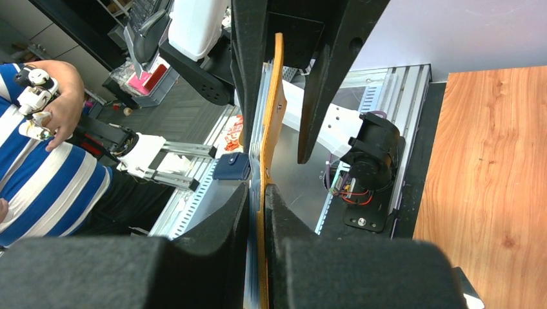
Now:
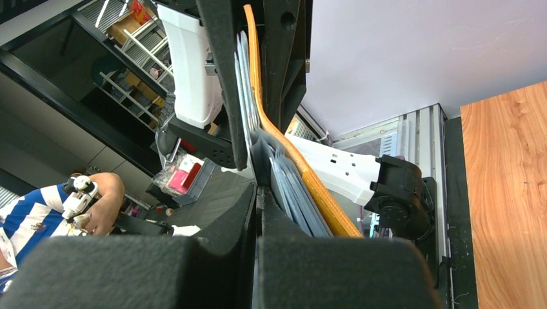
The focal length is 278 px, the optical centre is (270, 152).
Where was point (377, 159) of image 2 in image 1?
[360, 116]
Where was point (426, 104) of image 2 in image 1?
[418, 62]
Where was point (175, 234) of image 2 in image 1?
[140, 143]
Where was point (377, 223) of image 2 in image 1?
[343, 169]
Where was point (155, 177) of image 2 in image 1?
[113, 72]
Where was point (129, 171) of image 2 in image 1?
[82, 59]
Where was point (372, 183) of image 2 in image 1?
[351, 138]
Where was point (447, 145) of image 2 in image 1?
[425, 108]
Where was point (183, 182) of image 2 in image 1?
[145, 83]
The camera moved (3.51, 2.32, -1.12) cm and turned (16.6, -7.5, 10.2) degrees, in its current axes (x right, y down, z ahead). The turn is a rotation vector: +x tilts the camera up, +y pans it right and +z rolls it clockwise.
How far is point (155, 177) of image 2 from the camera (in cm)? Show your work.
In image 1: (113, 72)
Lens distortion: small
Without the rotation = (113, 72) rotated by (-16.6, 7.5, -10.2) degrees = (157, 180)
Shift in y = 180 - 177 = 3 px, too small to triangulate
Depth ≈ 377.4 cm
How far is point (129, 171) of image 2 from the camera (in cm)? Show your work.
In image 1: (82, 59)
Lens distortion: small
Without the rotation = (82, 59) rotated by (-16.6, 7.5, -10.2) degrees = (131, 174)
Shift in y = 174 - 171 = 3 px, too small to triangulate
Depth ≈ 404.9 cm
